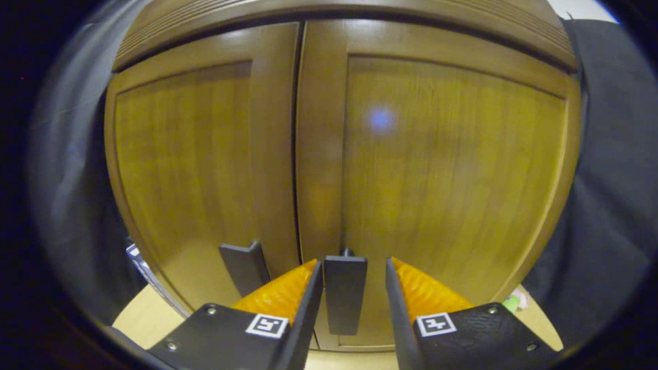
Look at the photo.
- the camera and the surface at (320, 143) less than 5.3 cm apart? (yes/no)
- no
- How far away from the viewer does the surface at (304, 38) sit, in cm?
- 10.4 cm
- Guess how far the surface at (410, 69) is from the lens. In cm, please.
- 10.6 cm
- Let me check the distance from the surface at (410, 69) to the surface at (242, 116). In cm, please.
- 11.1 cm
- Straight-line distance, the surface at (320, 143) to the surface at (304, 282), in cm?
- 9.5 cm
